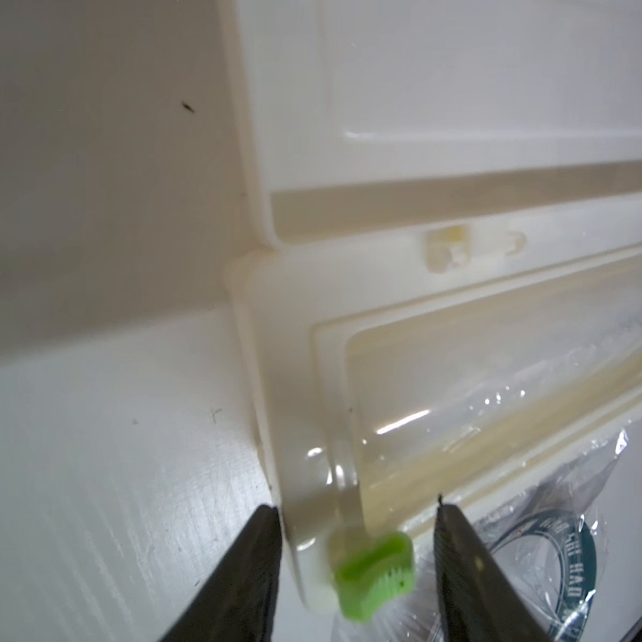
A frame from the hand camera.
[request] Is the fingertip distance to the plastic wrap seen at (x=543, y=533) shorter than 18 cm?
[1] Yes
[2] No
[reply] 2
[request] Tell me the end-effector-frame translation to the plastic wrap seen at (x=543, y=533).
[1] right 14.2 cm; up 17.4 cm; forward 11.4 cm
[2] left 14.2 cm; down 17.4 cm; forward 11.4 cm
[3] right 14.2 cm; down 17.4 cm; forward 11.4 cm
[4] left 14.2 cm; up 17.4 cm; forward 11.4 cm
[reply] 3
